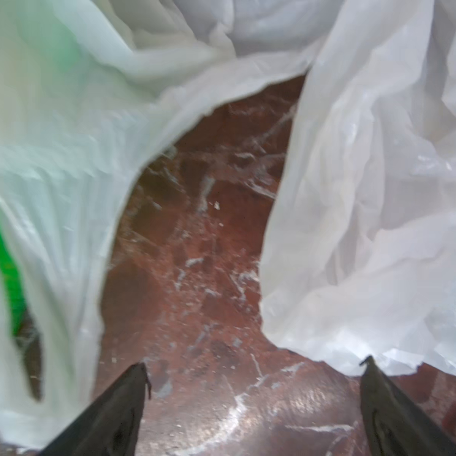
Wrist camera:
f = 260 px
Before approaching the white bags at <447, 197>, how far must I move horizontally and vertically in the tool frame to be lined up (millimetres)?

Right 112 mm, then up 38 mm.

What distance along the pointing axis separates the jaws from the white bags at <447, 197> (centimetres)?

About 7.8 cm.

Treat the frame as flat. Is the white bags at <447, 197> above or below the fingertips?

Above.

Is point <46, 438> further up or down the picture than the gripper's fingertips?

Down.

